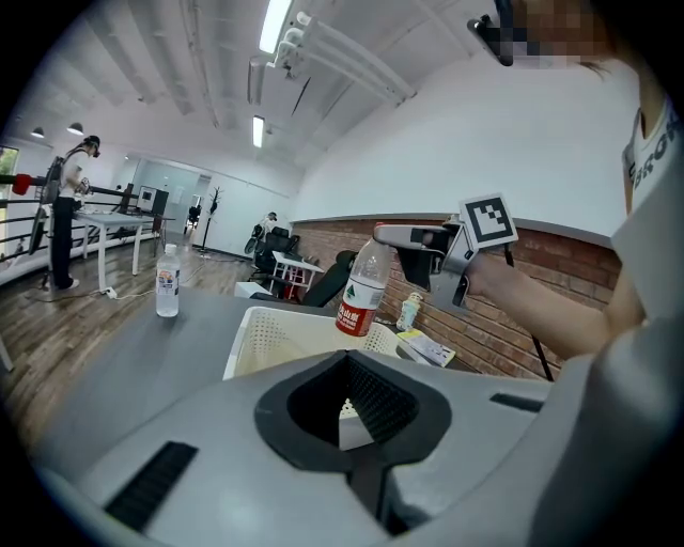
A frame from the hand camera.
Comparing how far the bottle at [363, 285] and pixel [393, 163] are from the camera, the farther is pixel [393, 163].
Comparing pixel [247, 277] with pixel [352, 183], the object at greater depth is pixel [247, 277].
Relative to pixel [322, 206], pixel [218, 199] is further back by 1.1 m.
